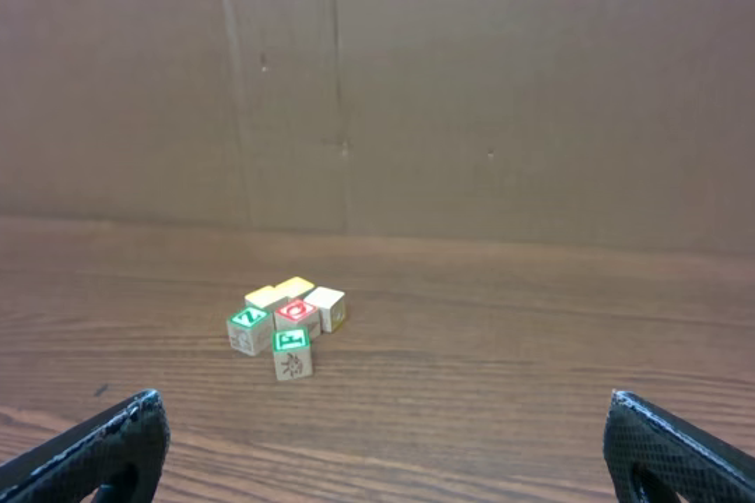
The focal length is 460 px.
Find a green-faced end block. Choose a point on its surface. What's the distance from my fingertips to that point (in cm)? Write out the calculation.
Where the fingertips would meet: pixel (382, 416), depth: about 9.5 cm
Green-faced end block: pixel (290, 340), depth: about 37.8 cm
Ahead = object depth - fingertip depth = 37.8 - 9.5 = 28.3 cm
Right of the fingertips: about -7.8 cm
Down from the fingertips: about 4.1 cm
Straight-line distance = sqrt(ahead^2 + right^2 + down^2) = sqrt(28.3^2 + (-7.8)^2 + 4.1^2) = 29.6 cm
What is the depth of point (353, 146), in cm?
59.5
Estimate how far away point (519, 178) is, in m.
0.57
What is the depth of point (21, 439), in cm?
32.7
